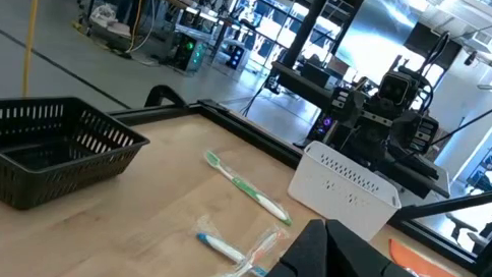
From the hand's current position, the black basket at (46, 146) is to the left.
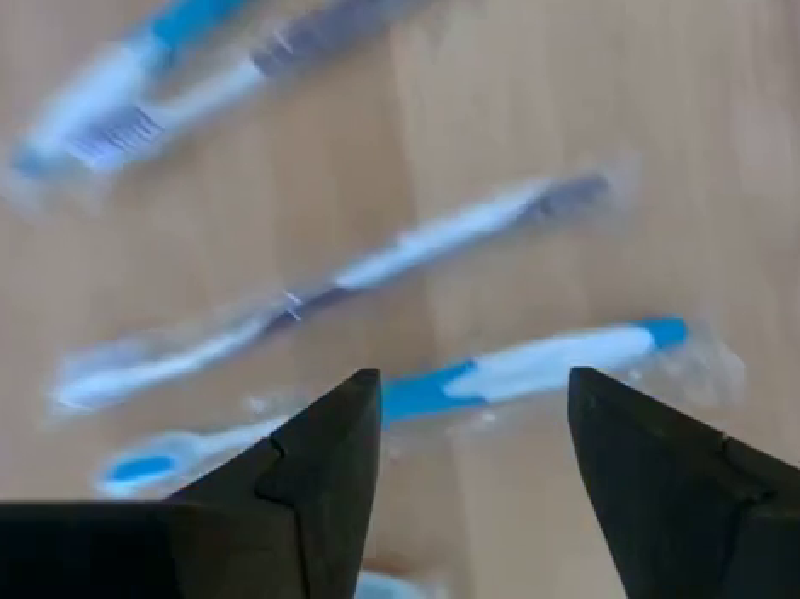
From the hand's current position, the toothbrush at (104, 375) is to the left.
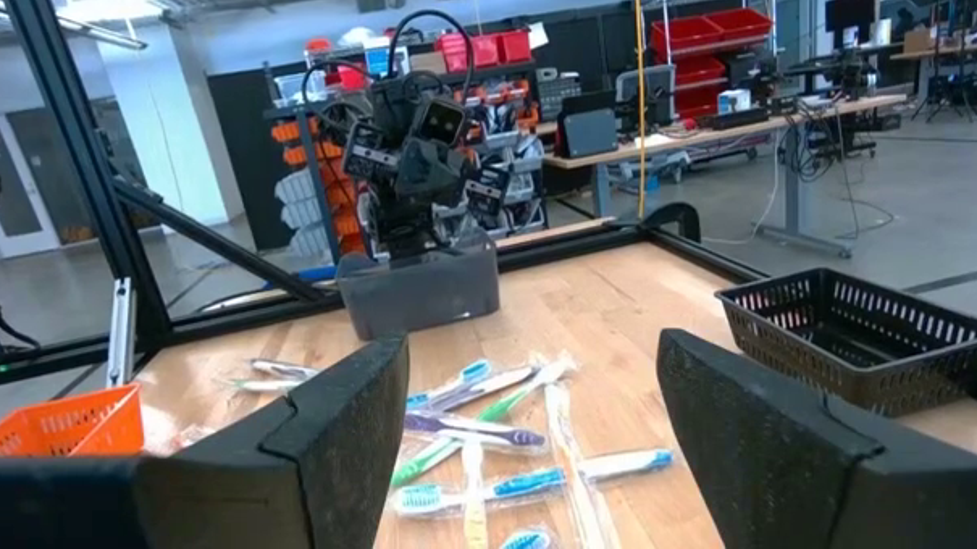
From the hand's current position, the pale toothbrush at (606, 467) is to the right.
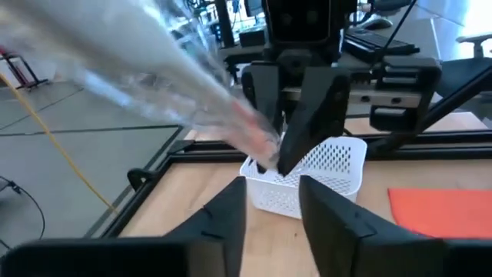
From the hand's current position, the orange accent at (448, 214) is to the right.
